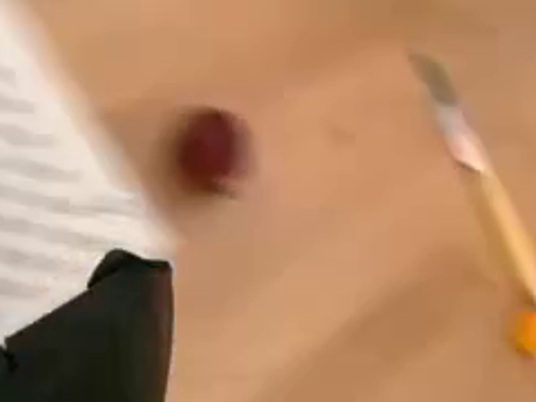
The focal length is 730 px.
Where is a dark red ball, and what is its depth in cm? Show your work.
Pixel: (211, 144)
Endpoints: (211, 110), (211, 190)
Apparent span = 190 - 110 = 80 px
Physical span: about 4.7 cm
Distance from the camera = focal length * physical span / apparent span = 730 * 4.7 / 80 = 42.9 cm
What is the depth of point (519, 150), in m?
0.567
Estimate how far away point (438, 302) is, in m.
0.483
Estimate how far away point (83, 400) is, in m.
0.073
